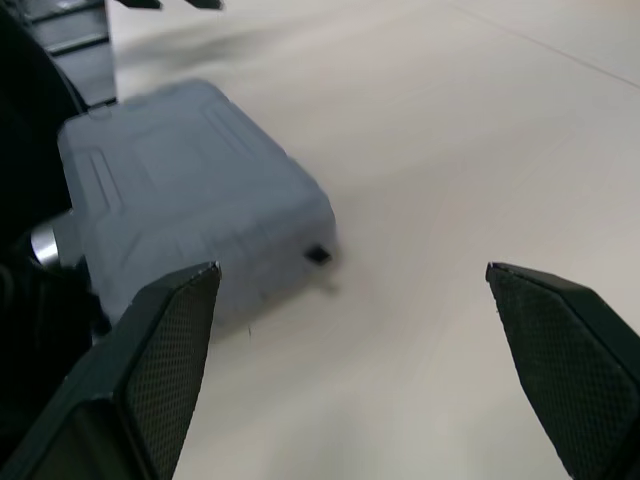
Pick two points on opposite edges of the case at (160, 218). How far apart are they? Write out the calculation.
Physical size ≈ 11.6 cm
Endpoints: (87, 262), (282, 148)
Apparent size = √((282 − 87)² + (262 − 148)²) = 226 px
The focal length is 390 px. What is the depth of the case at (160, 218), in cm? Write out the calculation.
Distance = focal length × physical size / apparent size = 390 × 11.6 / 226 = 20.0 cm
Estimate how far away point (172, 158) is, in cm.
22.8
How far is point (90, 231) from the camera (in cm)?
19.6
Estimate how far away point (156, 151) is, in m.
0.236
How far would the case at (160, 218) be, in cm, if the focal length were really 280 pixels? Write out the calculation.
Distance = focal length × physical size / apparent size = 280 × 11.6 / 226 = 14.4 cm
